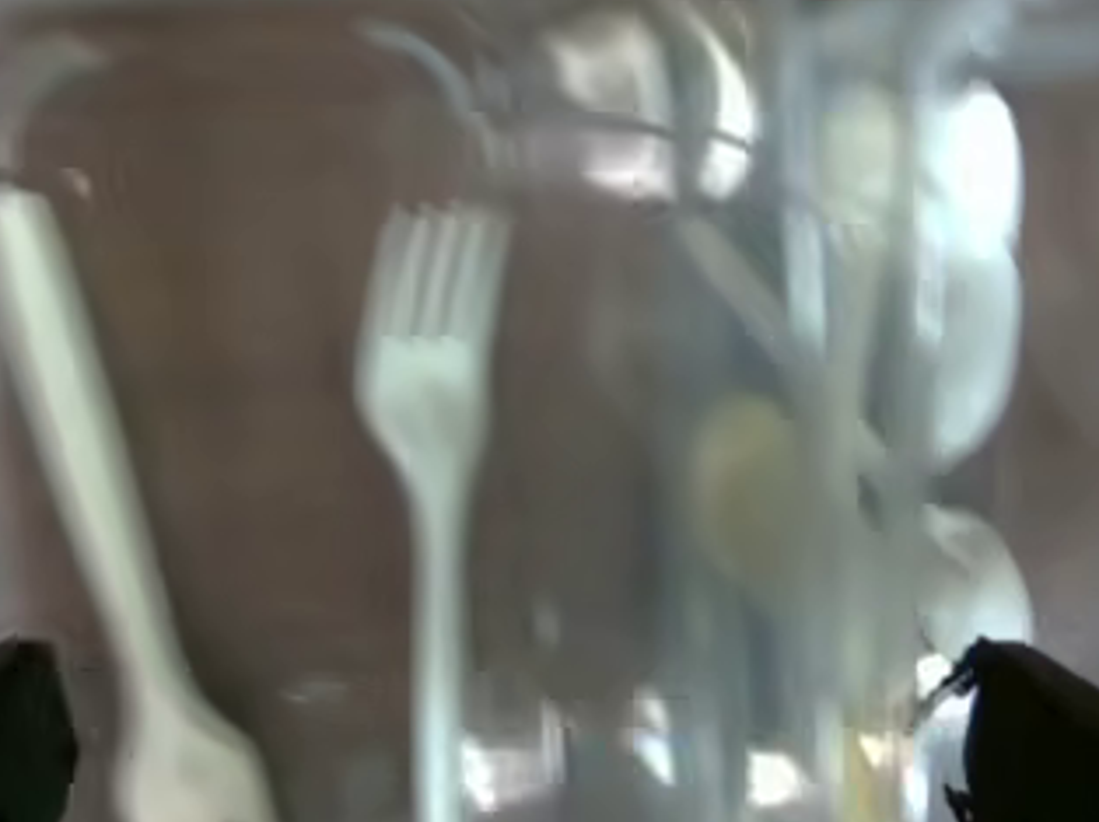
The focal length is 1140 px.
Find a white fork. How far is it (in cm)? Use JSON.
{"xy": [197, 820], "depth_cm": 24.2}
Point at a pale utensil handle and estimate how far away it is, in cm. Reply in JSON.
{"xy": [19, 236], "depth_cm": 21.8}
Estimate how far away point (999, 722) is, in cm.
9.0
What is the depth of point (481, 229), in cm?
25.5
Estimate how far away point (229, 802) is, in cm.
24.4
